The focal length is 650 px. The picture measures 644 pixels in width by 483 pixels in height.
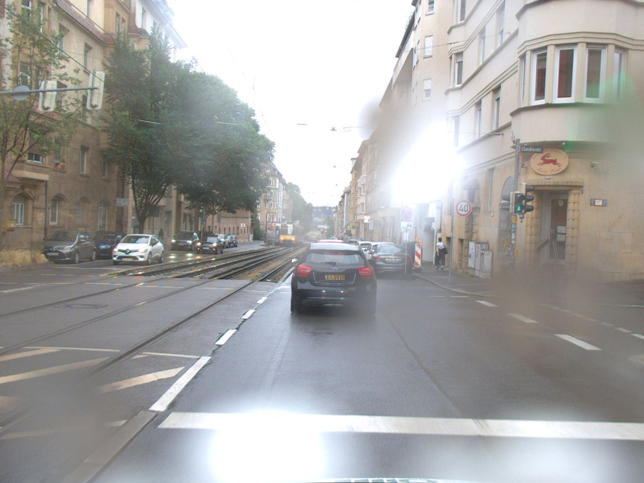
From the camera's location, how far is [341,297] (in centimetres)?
1263

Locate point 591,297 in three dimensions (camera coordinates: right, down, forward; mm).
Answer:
(6932, 1370, 16443)

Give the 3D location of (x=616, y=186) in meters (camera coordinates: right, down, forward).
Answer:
(9.36, -1.66, 20.21)

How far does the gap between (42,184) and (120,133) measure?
18.4 ft

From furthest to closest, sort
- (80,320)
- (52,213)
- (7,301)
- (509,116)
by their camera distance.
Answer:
(52,213)
(509,116)
(7,301)
(80,320)

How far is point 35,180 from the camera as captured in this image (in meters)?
35.7

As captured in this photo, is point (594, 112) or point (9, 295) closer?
point (9, 295)

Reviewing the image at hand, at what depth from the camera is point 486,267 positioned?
25.6 meters

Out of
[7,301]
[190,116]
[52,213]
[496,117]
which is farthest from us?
[190,116]

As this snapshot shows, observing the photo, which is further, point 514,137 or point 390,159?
point 390,159

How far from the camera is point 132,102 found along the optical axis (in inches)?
1632

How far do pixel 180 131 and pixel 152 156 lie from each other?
7.77 ft

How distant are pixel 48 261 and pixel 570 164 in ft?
68.8

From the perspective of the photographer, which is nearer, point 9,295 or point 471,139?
point 9,295

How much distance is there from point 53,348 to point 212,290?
9.33m

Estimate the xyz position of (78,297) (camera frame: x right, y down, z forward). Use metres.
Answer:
(-5.36, 1.17, 14.62)

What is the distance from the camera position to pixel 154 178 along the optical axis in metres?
42.6

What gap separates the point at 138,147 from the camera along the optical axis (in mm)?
41447

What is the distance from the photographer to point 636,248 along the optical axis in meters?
20.3

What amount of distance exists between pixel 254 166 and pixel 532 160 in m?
45.2

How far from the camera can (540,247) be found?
70.9 ft

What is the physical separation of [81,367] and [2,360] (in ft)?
3.42

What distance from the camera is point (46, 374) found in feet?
22.2
